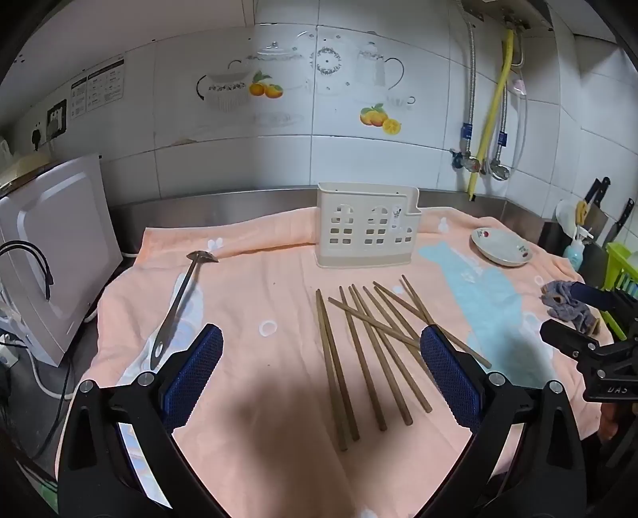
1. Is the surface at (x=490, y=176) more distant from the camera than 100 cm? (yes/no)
No
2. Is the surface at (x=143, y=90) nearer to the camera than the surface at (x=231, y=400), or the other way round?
surface at (x=231, y=400)
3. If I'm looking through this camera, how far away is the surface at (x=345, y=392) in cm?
23.4
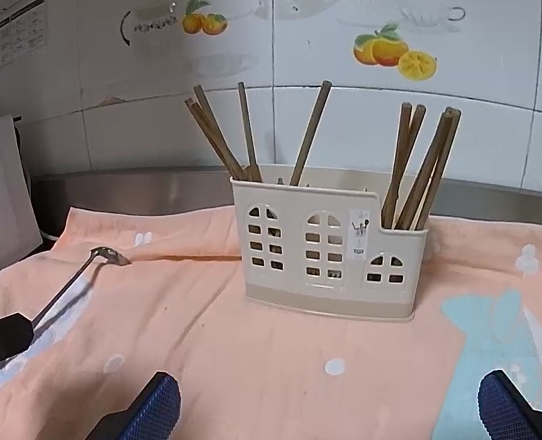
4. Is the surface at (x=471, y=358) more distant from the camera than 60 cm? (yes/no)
No
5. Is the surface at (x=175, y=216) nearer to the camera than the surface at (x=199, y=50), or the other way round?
surface at (x=199, y=50)
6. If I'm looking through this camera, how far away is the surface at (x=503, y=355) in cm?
29.7
